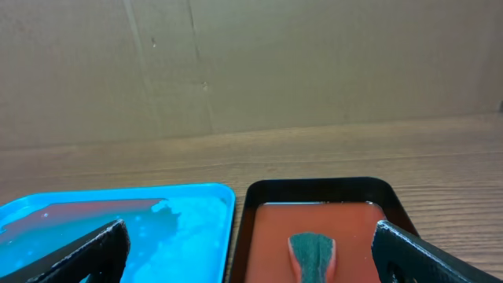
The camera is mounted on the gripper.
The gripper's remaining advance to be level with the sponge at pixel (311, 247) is 12.7 cm.
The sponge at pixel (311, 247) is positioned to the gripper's right.
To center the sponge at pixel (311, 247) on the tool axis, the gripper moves 6.5 cm right and 14.4 cm down.
